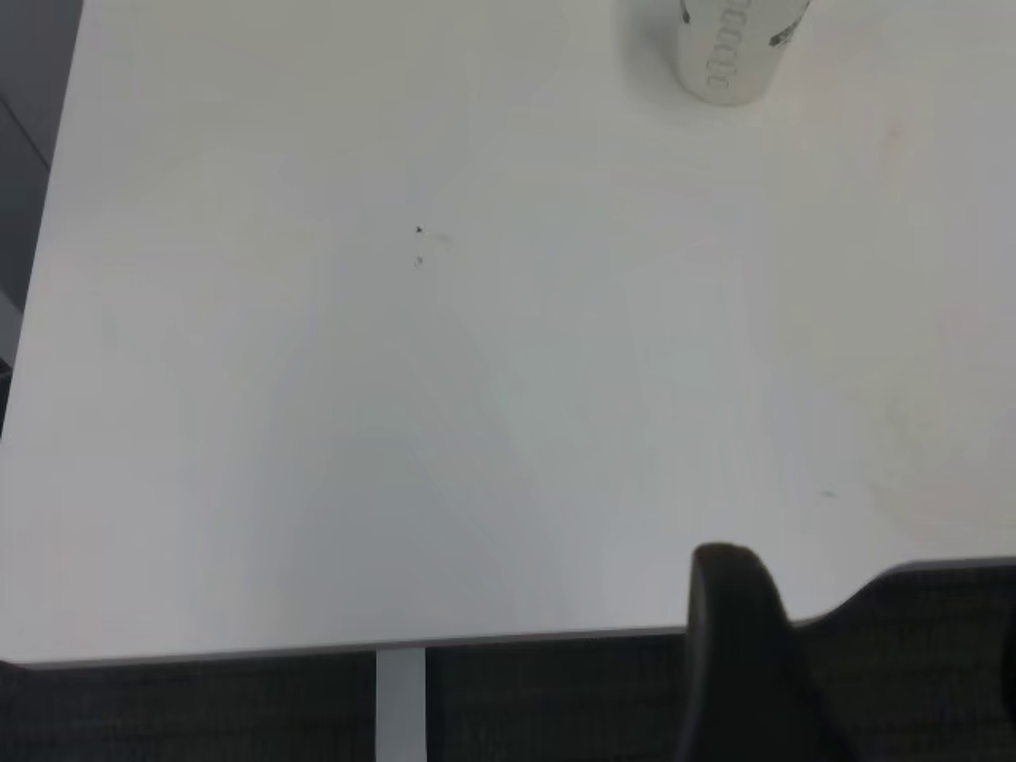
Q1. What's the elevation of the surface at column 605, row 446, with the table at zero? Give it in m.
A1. 0.000 m.

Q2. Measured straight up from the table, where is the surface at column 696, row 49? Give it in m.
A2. 0.042 m.

